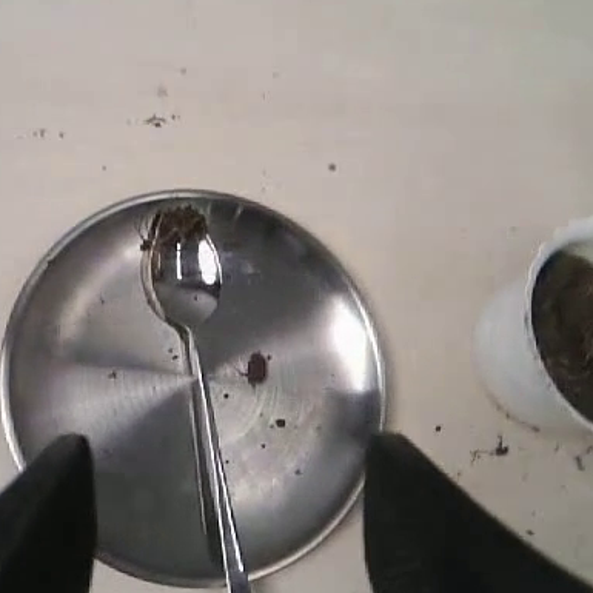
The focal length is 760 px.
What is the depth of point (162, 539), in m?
0.362
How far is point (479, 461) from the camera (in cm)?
43.0
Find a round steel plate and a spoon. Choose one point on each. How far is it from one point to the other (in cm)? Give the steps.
Round steel plate: at (91, 364), depth: about 37.7 cm
Spoon: at (184, 274), depth: about 39.9 cm
Difference across the image: about 6.3 cm
Depth difference = 39.9 - 37.7 = 2.2 cm
Straight-line distance = sqrt(difference across the image^2 + depth difference^2) = sqrt(6.3^2 + 2.2^2) = 6.7 cm
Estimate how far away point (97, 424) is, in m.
0.370
